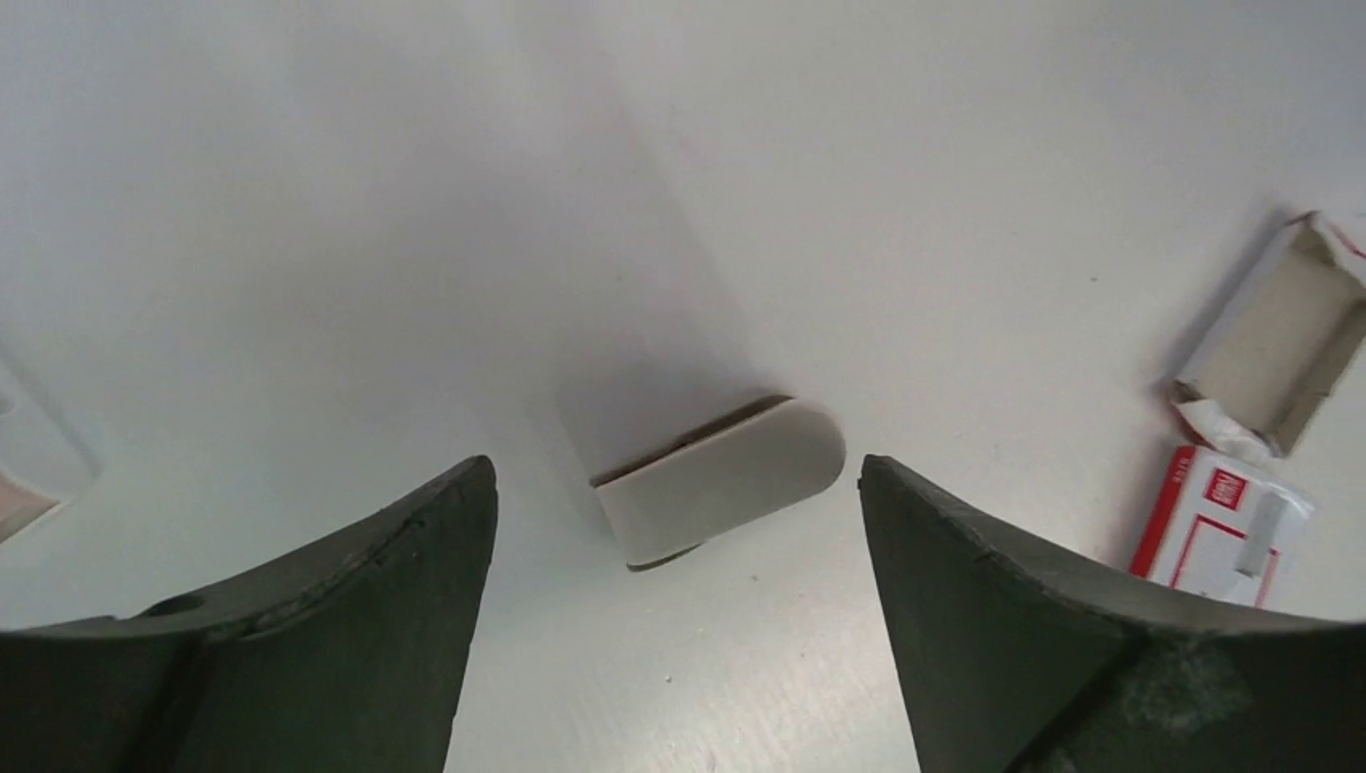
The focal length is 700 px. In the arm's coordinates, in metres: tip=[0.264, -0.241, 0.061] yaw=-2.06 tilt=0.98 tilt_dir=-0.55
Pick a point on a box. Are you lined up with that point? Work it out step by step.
Box: at (1231, 516)
Where the gripper would land, going straight down: (664, 469)
Offset right in the image ~ 0.165 m
Offset up in the image ~ -0.015 m
Image right, in the arm's axes = (cos(yaw), sin(yaw)) = (cos(-2.06), sin(-2.06)) = (-0.470, -0.883)
Image up, in the arm's axes = (-sin(yaw), cos(yaw)) = (0.883, -0.470)
Move = offset right * image right + offset up * image up = 0.165 * (-0.470, -0.883) + (-0.015) * (0.883, -0.470) = (-0.091, -0.139) m
New position = tip + move = (0.264, -0.241) + (-0.091, -0.139) = (0.173, -0.380) m
Distance to move = sqrt((-0.091)**2 + (-0.139)**2) = 0.166 m
Lined up (within 0.02 m)? 0.166 >= 0.02, so no
